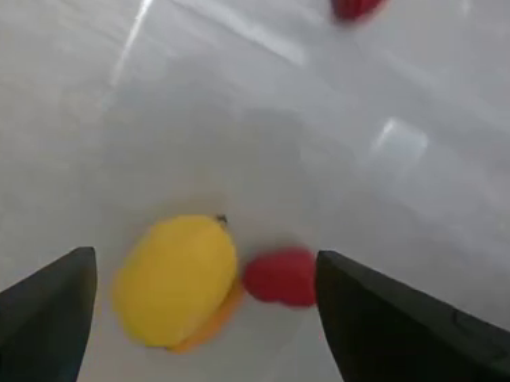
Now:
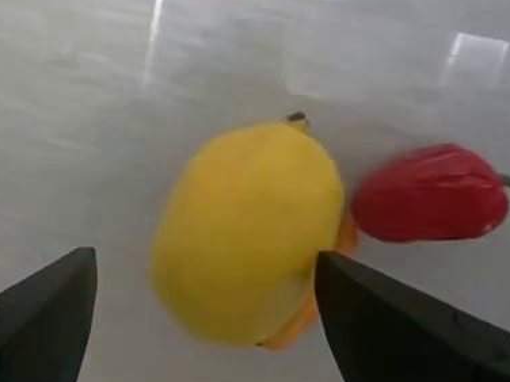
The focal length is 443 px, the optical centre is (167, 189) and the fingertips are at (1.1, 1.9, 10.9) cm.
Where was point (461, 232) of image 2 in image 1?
[298, 303]
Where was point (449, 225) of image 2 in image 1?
[293, 298]
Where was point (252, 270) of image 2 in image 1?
[177, 302]
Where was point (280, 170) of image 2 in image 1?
[204, 250]
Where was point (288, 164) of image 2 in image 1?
[208, 249]
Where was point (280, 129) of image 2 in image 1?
[209, 223]
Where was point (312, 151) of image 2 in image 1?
[225, 243]
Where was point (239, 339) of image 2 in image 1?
[159, 344]
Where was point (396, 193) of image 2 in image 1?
[269, 273]
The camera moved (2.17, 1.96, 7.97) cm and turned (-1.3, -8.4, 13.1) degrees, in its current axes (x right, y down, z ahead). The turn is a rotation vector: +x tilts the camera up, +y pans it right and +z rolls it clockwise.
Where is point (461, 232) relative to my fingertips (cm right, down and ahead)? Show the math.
Match in image 1: (298, 303)
Lens distortion: small
Corrected for the turn = (298, 303) rotated by (1.3, 8.4, -13.1) degrees = (394, 257)
Parallax in x = 394 - 461 = -67 px
Pixels from centre = 394 - 167 = 227 px
Depth = (focal length · move right - pixels from centre · move ahead) / parallax = (443 · 2.17 - 227 · 7.97) / (-67) = (961.31 - 1809.19) / (-67) = -847.88 / (-67) = 12.7 cm
Right of the camera = (x - centre x) · depth / focal length = (461 - 167) · 12.7 / 443 = 8.4 cm
Down from the camera = (y - centre y) · depth / focal length = (232 - 189) · 12.7 / 443 = 1.2 cm
Offset = (right, down, depth) - fingertips = (8.4, 1.2, 12.7) - (1.1, 1.9, 10.9) = (7.3, -0.7, 1.8) cm
Between the fingers? no
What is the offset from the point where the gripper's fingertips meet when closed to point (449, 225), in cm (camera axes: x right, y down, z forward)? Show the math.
Match in image 1: (293, 298)
Lens distortion: small
Corrected for the turn = (293, 298) rotated by (1.3, 8.4, -13.1) degrees = (388, 253)
Parallax in x = 388 - 449 = -61 px
Pixels from centre = 388 - 167 = 221 px
Depth = (focal length · move right - pixels from centre · move ahead) / parallax = (443 · 2.17 - 221 · 7.97) / (-61) = (961.31 - 1761.37) / (-61) = -800.06 / (-61) = 13.1 cm
Right of the camera = (x - centre x) · depth / focal length = (449 - 167) · 13.1 / 443 = 8.3 cm
Down from the camera = (y - centre y) · depth / focal length = (225 - 189) · 13.1 / 443 = 1.1 cm
Offset = (right, down, depth) - fingertips = (8.3, 1.1, 13.1) - (1.1, 1.9, 10.9) = (7.2, -0.8, 2.2) cm
Between the fingers? no
